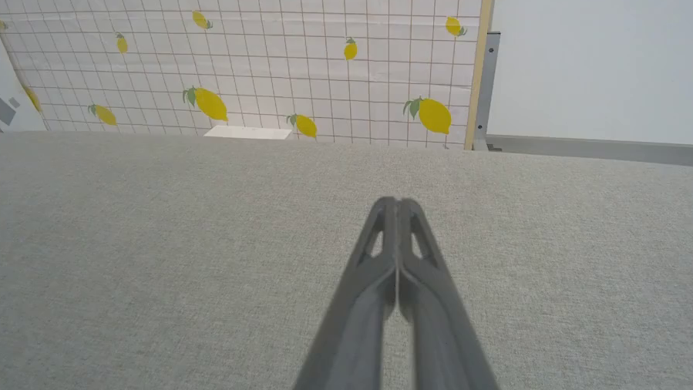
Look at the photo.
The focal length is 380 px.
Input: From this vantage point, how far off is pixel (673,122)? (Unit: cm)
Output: 95.9
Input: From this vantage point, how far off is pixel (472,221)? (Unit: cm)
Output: 31.7
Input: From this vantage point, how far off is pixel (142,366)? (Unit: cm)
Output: 23.1
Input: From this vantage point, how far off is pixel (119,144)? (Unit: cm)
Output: 49.0
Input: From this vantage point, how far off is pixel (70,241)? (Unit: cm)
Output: 32.4
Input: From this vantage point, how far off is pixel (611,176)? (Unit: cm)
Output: 37.9
